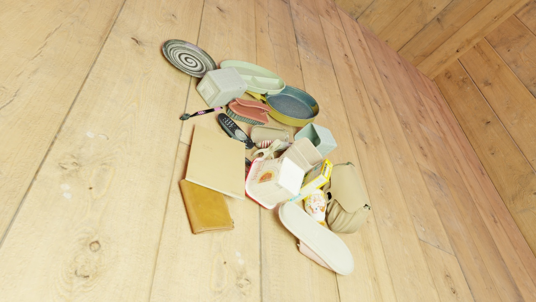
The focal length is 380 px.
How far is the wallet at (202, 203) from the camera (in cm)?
87.4
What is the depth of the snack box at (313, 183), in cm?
109.0
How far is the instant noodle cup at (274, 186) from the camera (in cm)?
97.7
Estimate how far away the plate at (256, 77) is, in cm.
129.0
